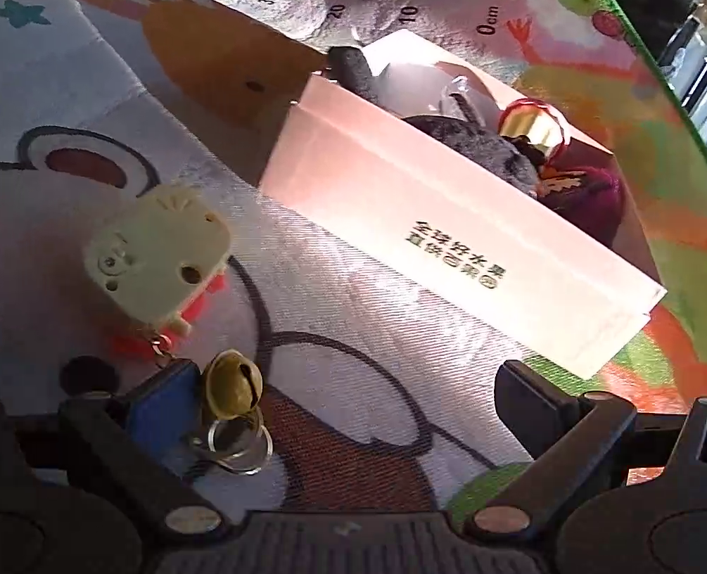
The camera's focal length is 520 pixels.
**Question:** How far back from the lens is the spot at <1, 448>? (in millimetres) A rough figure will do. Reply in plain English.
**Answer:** It's about 69 millimeters away.

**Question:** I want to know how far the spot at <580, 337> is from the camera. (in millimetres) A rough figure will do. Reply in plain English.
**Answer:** Around 248 millimeters.

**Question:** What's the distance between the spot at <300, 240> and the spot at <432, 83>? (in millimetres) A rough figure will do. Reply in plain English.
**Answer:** Looks like 210 millimeters.

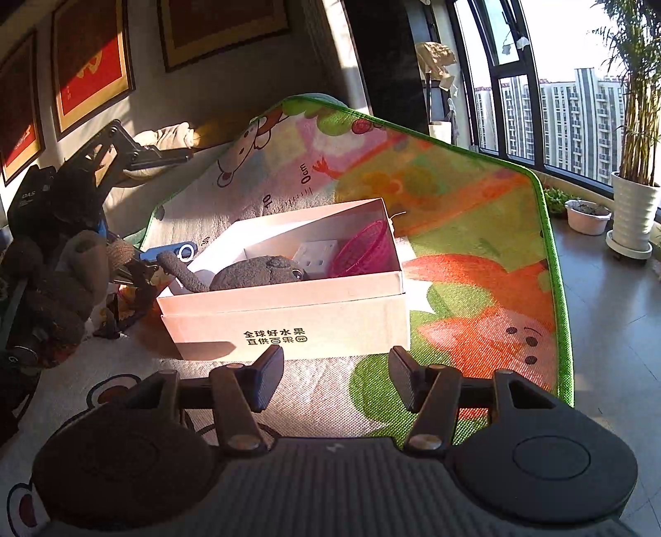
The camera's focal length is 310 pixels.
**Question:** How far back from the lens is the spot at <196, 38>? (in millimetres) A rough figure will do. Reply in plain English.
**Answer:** It's about 1106 millimeters away.

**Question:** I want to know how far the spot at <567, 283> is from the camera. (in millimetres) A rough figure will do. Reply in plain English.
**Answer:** Around 1109 millimeters.

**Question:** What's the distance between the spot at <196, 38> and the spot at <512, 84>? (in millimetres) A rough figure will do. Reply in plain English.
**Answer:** Looks like 2723 millimeters.

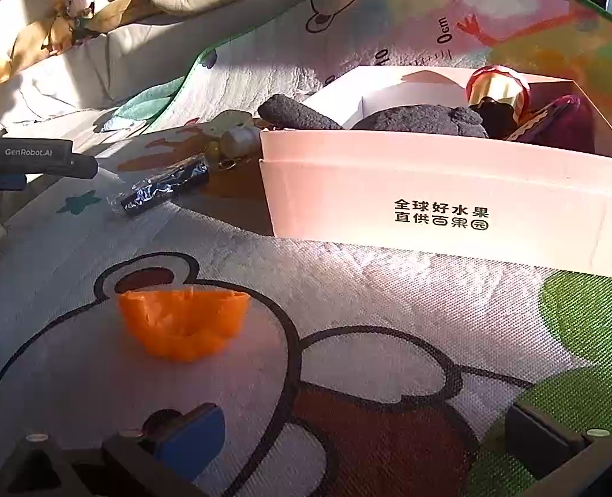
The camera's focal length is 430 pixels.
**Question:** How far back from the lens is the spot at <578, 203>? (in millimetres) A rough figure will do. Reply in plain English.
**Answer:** It's about 179 millimeters away.

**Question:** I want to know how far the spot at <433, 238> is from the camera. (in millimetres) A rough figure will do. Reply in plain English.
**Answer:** Around 223 millimeters.

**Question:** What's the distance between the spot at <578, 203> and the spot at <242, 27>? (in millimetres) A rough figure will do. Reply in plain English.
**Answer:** Looks like 1297 millimeters.

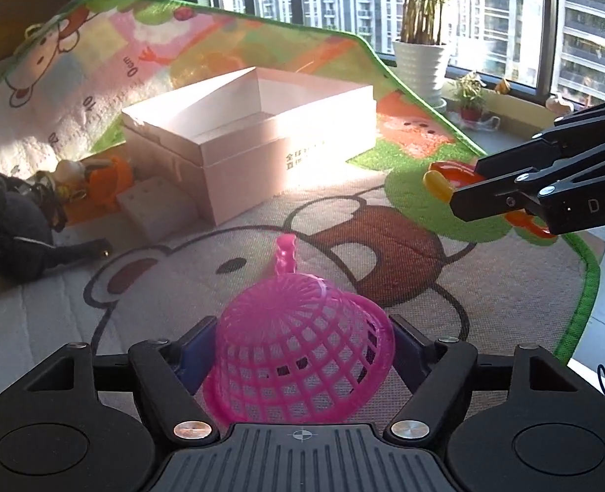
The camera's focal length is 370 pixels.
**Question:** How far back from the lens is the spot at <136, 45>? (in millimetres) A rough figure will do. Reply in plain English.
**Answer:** It's about 588 millimeters away.

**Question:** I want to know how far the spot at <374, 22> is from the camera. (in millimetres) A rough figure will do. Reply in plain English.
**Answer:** Around 2302 millimeters.

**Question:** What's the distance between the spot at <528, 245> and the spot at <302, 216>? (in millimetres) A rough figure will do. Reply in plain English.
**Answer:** Looks like 178 millimeters.

